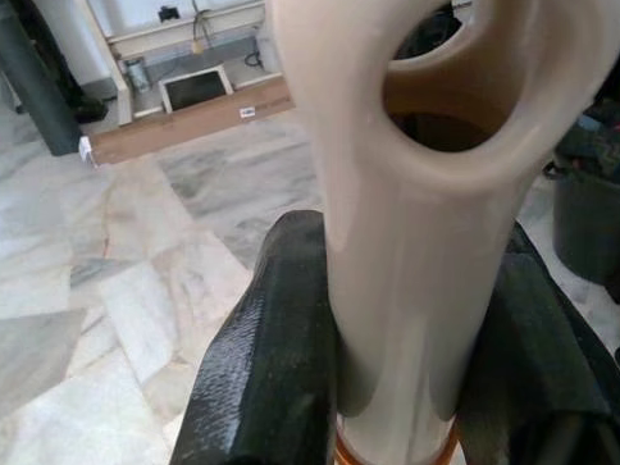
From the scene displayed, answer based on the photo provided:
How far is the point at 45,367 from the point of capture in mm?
1152

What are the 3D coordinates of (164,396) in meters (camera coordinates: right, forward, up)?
(-0.272, 1.032, -0.308)

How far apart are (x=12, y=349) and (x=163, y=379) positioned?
39.3 cm

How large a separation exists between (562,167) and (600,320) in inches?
11.86

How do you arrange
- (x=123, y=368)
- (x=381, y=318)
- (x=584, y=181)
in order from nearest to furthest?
(x=381, y=318) → (x=584, y=181) → (x=123, y=368)

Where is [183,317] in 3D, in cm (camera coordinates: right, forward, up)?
(-27.1, 117.5, -18.1)

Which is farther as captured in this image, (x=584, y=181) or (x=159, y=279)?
(x=159, y=279)

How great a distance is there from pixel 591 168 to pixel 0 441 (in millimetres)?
1189

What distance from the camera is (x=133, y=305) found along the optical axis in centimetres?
123.6

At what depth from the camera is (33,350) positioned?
119.4 cm

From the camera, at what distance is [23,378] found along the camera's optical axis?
3.742 feet

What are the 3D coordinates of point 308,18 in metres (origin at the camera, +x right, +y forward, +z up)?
(0.000, 0.065, 0.027)

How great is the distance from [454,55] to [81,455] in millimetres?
1085

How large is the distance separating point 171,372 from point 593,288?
2.799 ft

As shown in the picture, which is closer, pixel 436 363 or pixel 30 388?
pixel 436 363

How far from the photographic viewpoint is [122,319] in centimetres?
120.8

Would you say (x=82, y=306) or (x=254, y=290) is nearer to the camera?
(x=254, y=290)

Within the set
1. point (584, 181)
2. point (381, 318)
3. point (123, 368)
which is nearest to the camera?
point (381, 318)

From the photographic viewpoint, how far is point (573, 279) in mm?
1027

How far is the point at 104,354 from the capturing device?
114.4 centimetres

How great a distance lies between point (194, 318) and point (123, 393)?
0.650ft

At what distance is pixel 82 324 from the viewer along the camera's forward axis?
1.224m

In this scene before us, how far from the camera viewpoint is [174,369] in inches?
42.35
